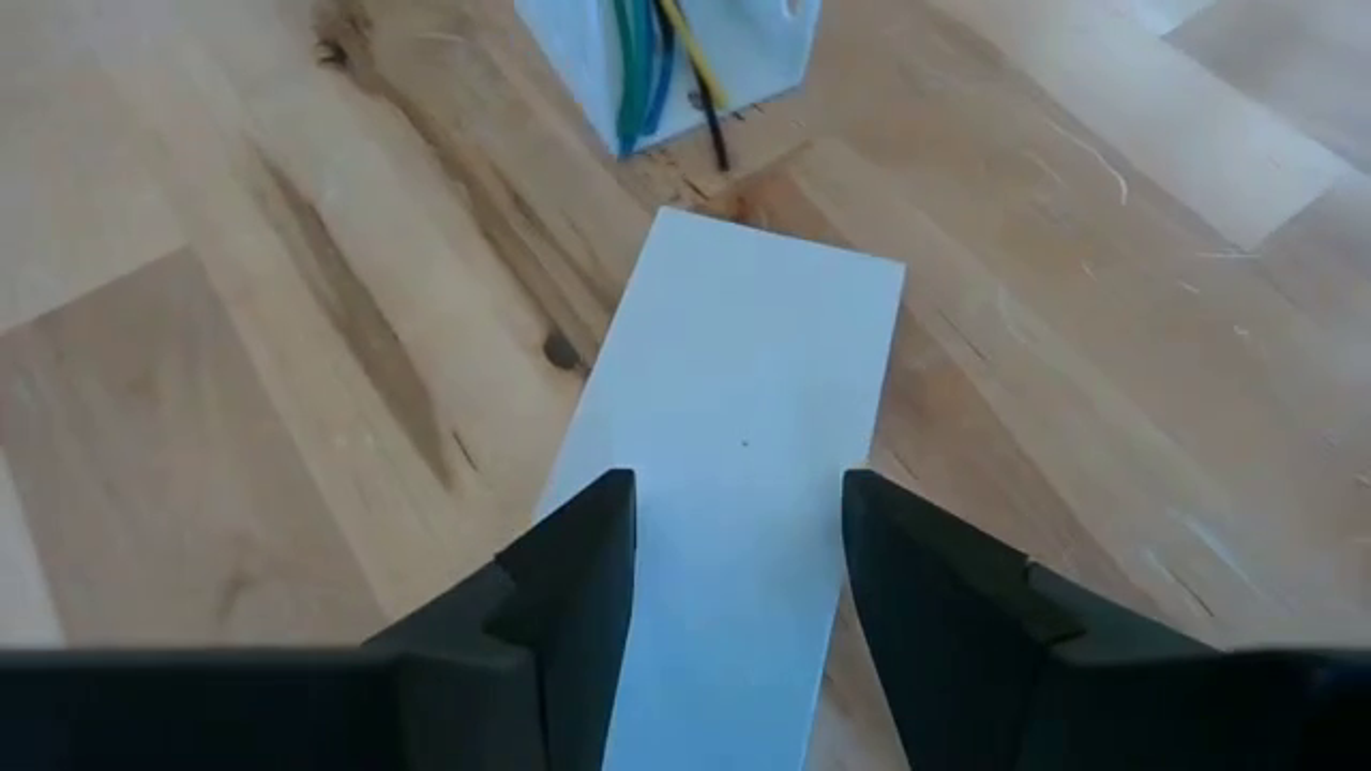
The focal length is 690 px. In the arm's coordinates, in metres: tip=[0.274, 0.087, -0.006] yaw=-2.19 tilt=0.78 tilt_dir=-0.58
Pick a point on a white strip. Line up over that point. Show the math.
White strip: pixel (731, 397)
Where the gripper would land: (744, 519)
Offset right in the picture ≈ -0.001 m
Offset up in the picture ≈ 0.024 m
Picture right, in the arm's axes = (cos(yaw), sin(yaw)) = (cos(-2.19), sin(-2.19)) = (-0.580, -0.814)
Picture up, in the arm's axes = (-sin(yaw), cos(yaw)) = (0.814, -0.580)
Move = offset right * picture right + offset up * picture up = -0.001 * (-0.580, -0.814) + 0.024 * (0.814, -0.580) = (0.020, -0.013) m
Target = tip + move = (0.274, 0.087) + (0.020, -0.013) = (0.294, 0.074) m
Length of the move = sqrt(0.020^2 + (-0.013)^2) = 0.024 m
Lined up to begin with (within 0.02 m)? 0.024 >= 0.02, so no
